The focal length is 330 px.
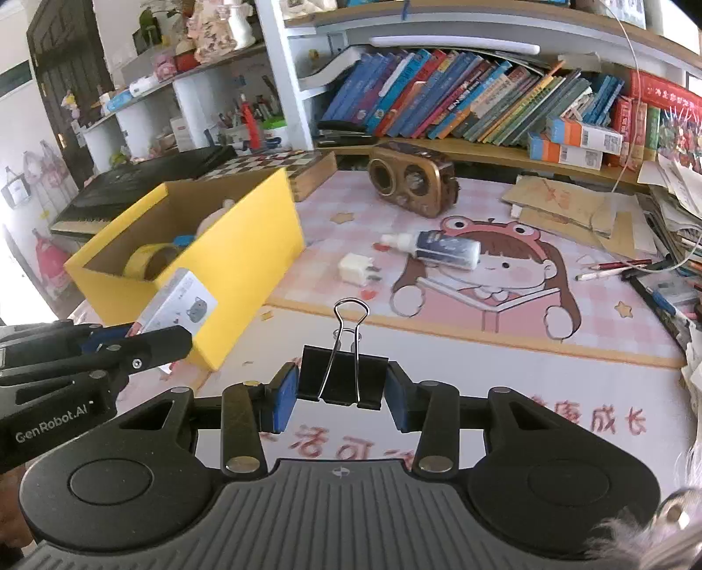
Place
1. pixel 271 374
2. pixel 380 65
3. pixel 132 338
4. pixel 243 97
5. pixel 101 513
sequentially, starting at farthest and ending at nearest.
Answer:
pixel 243 97, pixel 380 65, pixel 271 374, pixel 132 338, pixel 101 513

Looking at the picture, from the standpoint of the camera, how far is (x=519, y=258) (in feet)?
1.150

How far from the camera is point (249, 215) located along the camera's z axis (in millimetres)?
324

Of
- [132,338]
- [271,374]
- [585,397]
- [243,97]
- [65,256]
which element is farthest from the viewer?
[65,256]

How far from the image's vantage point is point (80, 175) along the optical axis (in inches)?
69.27

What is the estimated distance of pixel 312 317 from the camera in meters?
0.340

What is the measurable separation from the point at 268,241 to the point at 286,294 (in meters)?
0.064

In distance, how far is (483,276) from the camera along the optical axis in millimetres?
340

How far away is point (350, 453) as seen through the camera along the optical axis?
0.225 meters

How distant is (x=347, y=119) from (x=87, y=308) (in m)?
0.634

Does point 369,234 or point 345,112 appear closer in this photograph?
point 369,234

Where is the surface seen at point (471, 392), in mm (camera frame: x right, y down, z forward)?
(108, 82, 243)

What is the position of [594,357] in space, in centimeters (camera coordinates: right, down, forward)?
(23.7, 6.1, 23.2)

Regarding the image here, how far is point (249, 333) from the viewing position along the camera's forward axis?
337mm

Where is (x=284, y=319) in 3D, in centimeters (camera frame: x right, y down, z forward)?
(-5.9, 2.9, 34.5)

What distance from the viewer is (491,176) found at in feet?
1.767

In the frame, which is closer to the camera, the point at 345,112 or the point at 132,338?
the point at 132,338

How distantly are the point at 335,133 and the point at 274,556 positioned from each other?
0.715 meters

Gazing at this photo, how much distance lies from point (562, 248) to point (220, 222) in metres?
0.403

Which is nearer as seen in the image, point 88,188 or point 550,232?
point 550,232

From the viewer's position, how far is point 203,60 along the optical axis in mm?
556

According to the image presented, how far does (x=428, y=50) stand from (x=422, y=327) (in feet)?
1.732

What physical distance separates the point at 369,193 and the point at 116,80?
4.877 ft
